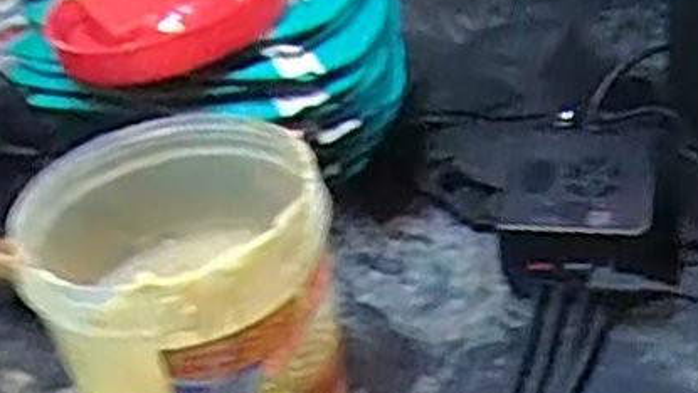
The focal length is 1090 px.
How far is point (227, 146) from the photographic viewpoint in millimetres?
480

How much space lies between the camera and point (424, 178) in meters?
0.622

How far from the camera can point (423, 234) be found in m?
0.605

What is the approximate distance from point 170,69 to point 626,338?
0.254 meters

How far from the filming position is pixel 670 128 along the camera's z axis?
21.56 inches

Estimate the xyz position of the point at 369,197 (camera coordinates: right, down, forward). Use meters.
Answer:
(0.012, 0.000, 0.619)

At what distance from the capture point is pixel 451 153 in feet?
2.030

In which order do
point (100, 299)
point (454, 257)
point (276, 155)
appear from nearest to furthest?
point (100, 299) → point (276, 155) → point (454, 257)

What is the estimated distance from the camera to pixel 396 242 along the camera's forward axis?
23.67 inches

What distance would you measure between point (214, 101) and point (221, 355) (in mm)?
167

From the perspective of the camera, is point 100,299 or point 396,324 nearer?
point 100,299

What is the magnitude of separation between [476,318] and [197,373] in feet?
0.569

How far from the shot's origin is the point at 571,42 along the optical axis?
0.684m

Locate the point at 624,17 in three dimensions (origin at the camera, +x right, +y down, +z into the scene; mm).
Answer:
(192, -125, 745)

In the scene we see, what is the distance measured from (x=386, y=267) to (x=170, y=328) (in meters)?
0.207

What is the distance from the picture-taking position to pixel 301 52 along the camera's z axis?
21.41 inches

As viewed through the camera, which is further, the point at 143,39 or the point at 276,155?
the point at 143,39

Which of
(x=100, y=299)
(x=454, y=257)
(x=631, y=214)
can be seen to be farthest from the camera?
(x=454, y=257)

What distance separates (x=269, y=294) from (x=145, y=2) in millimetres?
202

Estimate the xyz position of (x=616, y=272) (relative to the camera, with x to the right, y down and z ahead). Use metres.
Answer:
(0.127, 0.036, 0.508)

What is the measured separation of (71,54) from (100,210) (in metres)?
0.104

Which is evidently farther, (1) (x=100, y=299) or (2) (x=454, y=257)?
(2) (x=454, y=257)

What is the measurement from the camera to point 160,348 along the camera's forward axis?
40.5cm
